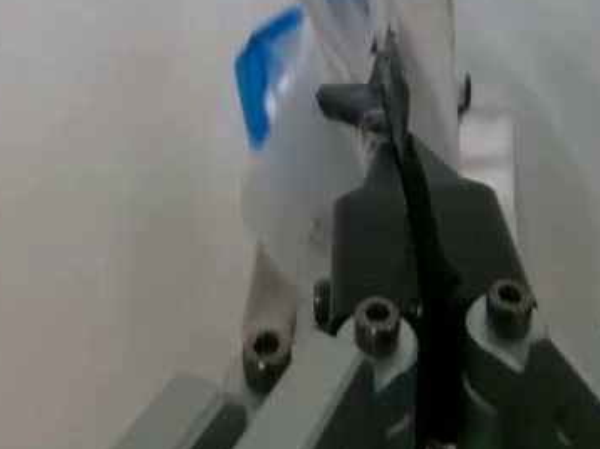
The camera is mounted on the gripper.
Q1. Estimate depth: the surface at 14,384. (in cm) Roughly is fine.
A1. 85

Q2. Work out how far the surface at 113,302 is from the surface at 123,57. (in cm) Roughly is fine.
A2. 25

Q3. Distance, the surface at 14,384 to the surface at 104,381? (in cm) Roughly is fine.
A3. 16

Q4. What distance separates the surface at 126,359 from the camera? (in cm) Roughly is fine.
A4. 77

Q5. What's the as-the-crow-flies distance from the surface at 409,156 to the surface at 126,359? (in cm) Roughly is fine.
A5. 71

Q6. the surface at 577,5 further from lens than the surface at 104,381
Reply YES or NO.
A6. NO.

Q7. Tell me the distance from the viewpoint to the surface at 123,57. (in cm) Roughly is fine.
A7. 71

Q8. distance from camera to the surface at 409,156? (in cm) Roughly is fine.
A8. 13

